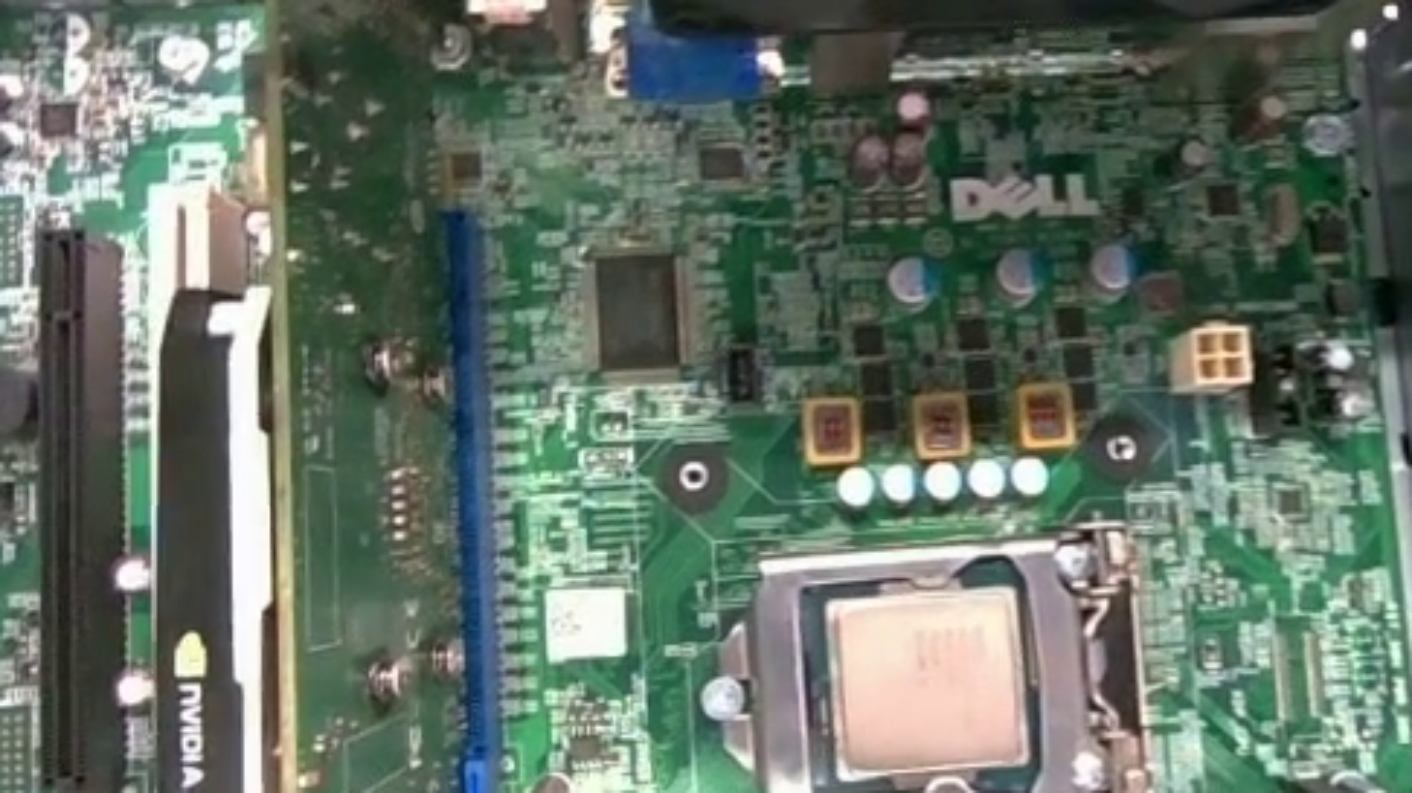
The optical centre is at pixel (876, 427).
Q1. What is the 3D position of the cpu relative to the camera, given as x, y, z in m with axes x forward, y left, z up?
A1. (0.187, -0.011, -0.042)

Q2. How is the graphics card positioned relative to the camera? Give its x, y, z in m, where the axes are x forward, y left, z up.
A2. (0.121, 0.069, -0.027)

